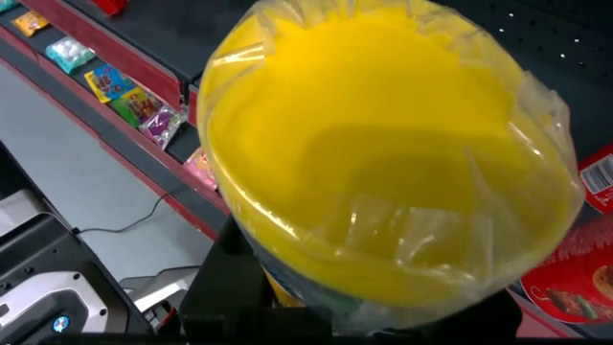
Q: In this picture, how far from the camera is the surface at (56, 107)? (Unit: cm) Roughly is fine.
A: 143 cm or so.
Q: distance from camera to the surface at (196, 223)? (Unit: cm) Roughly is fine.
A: The surface at (196, 223) sits about 115 cm away.
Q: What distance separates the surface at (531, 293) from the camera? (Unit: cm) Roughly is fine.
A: 25 cm or so.
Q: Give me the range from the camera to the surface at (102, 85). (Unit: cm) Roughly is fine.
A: Its depth is about 86 cm.
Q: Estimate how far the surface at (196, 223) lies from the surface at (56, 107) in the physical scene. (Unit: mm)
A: Just about 925 mm.
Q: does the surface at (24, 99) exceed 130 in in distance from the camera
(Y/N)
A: N
